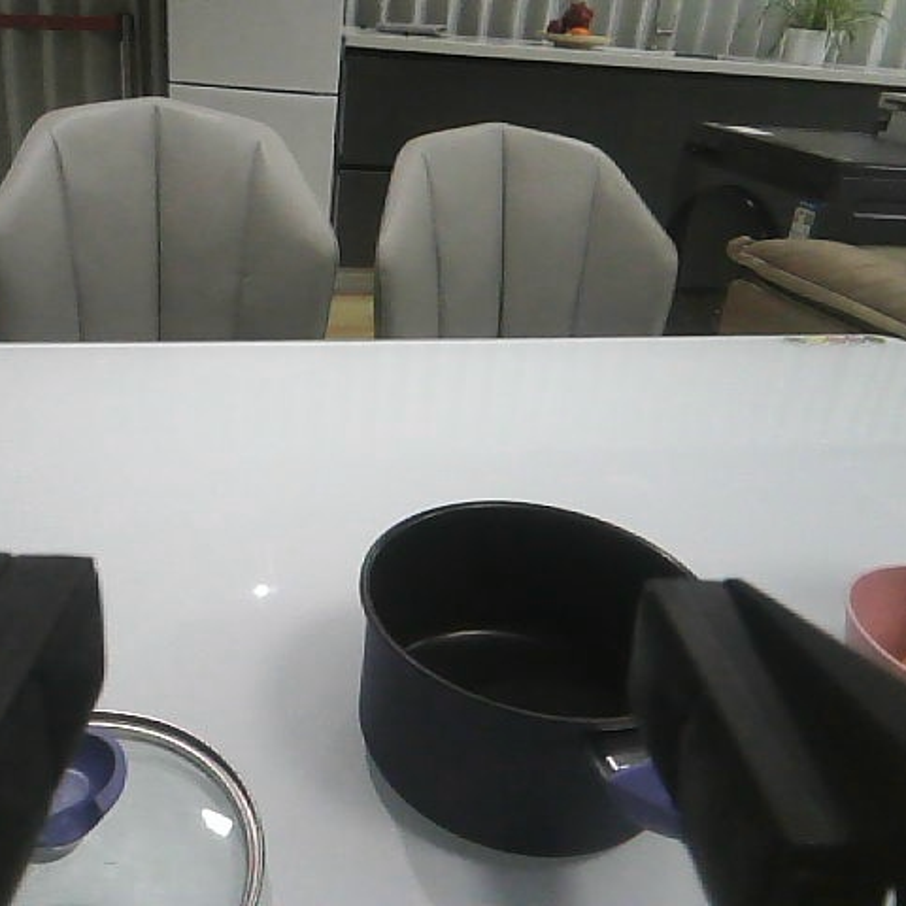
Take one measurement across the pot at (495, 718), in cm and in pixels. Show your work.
Physical size ≈ 17.2 cm
Edge pixels: (472, 840), (538, 507)
Size in the image = √((538 − 472)² + (840 − 507)²) = 339 px
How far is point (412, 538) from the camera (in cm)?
49.3
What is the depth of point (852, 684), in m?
0.078
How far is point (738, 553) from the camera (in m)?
0.656
